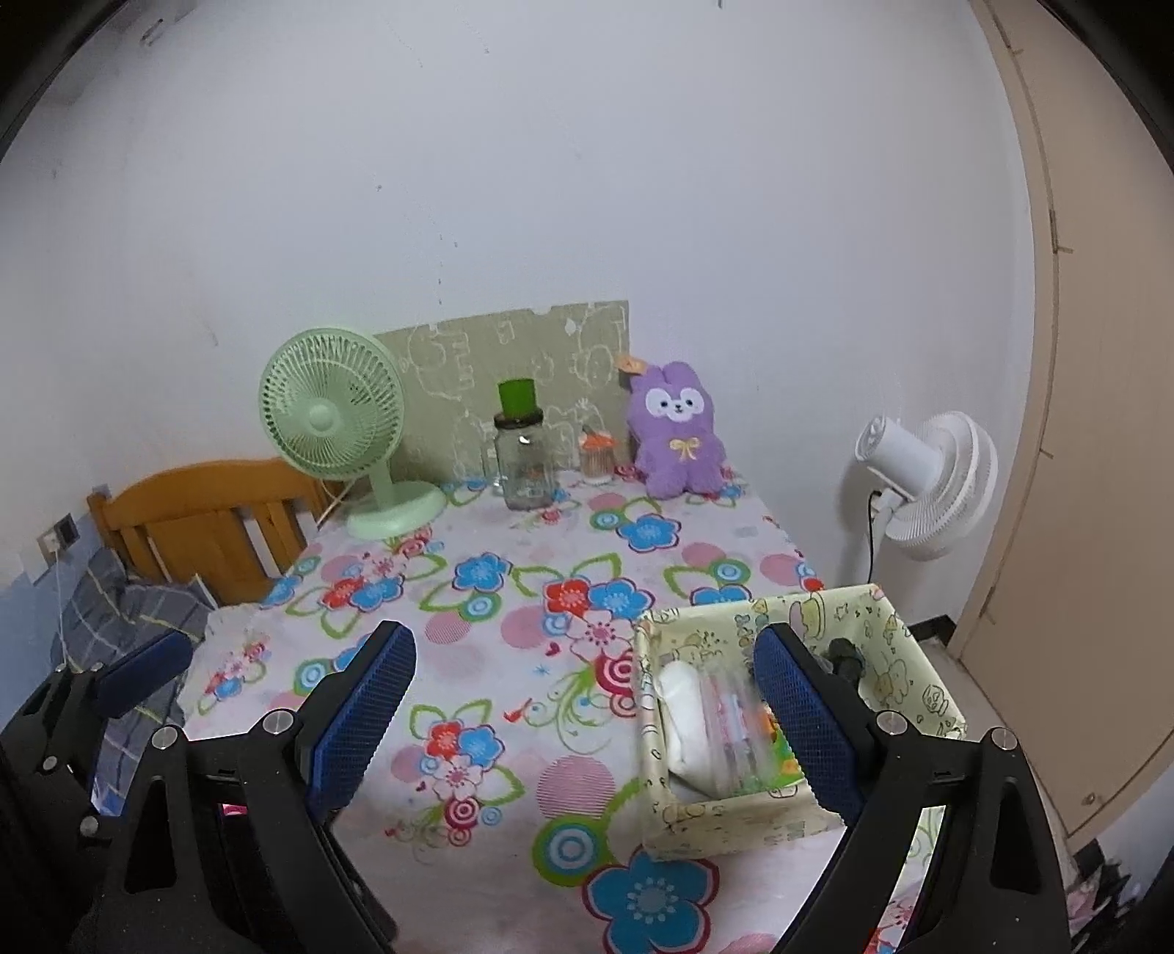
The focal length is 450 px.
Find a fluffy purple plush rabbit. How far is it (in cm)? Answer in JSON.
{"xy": [670, 409], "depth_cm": 65.8}
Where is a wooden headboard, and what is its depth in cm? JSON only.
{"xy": [197, 521], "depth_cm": 75.8}
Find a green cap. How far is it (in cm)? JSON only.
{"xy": [519, 402], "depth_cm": 61.2}
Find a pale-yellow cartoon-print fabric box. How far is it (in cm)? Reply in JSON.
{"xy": [899, 680], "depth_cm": 24.1}
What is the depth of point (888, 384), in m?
0.742
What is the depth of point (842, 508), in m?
0.865
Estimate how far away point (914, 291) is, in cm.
65.0
